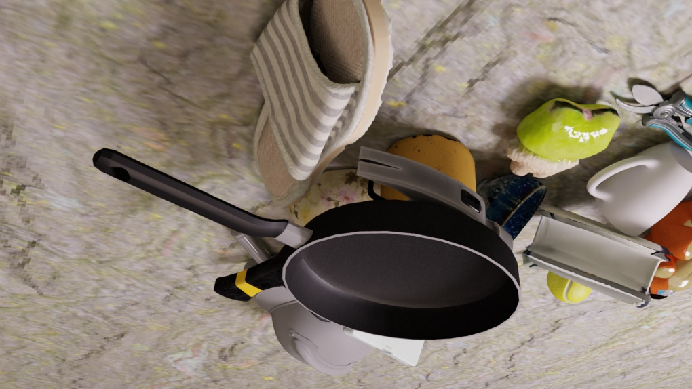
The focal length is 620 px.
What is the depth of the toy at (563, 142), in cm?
59.6
